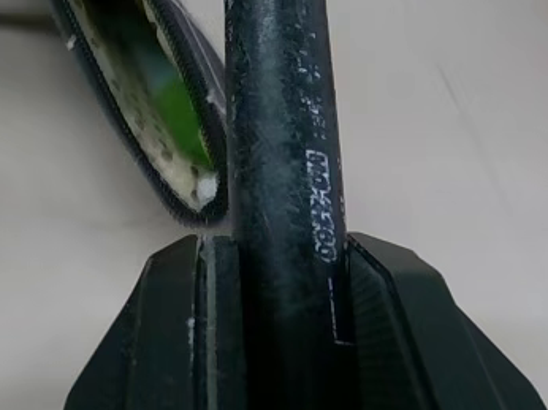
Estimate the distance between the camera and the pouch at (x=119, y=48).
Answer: Estimated at 8.8 in.
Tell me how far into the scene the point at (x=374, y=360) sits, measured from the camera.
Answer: About 2.9 in.
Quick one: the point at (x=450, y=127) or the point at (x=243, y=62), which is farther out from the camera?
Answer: the point at (x=450, y=127)
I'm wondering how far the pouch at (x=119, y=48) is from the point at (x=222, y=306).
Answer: The distance is about 6.8 in.
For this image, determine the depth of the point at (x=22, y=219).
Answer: I'd estimate 8.9 in.
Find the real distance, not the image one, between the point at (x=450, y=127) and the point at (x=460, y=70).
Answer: 2.0 in or so.
